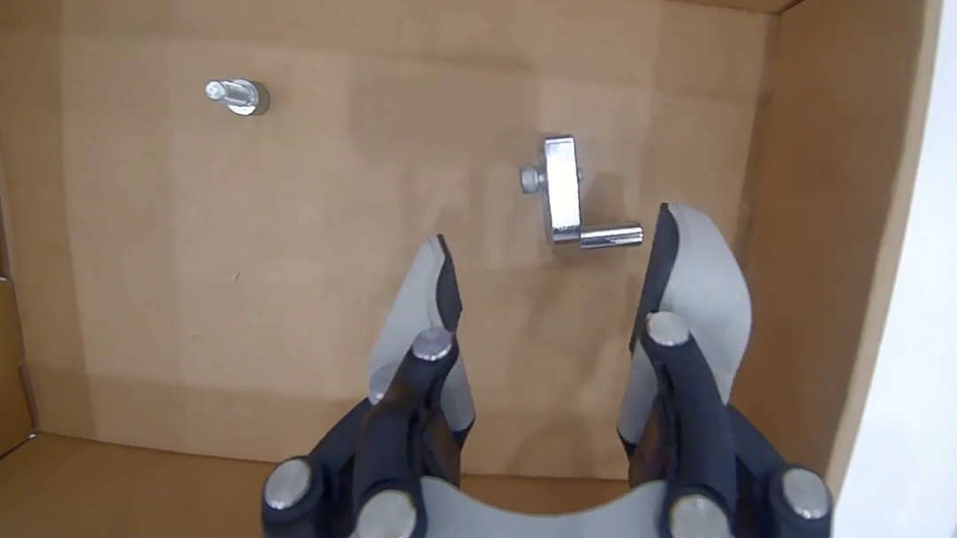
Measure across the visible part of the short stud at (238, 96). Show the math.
Real span ~ 2.0 cm
Endpoints: (205, 89), (269, 103)
Span in pixels = sqrt((269 - 205)**2 + (103 - 89)**2) = 66 px
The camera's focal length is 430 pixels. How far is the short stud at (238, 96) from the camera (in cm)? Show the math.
Distance = focal length * real span / span in pixels = 430 * 2.0 / 66 = 13.0 cm
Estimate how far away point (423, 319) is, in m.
0.10
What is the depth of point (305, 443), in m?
0.17
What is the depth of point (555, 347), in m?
0.17
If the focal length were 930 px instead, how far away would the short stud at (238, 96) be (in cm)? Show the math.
Distance = focal length * real span / span in pixels = 930 * 2.0 / 66 = 28.2 cm
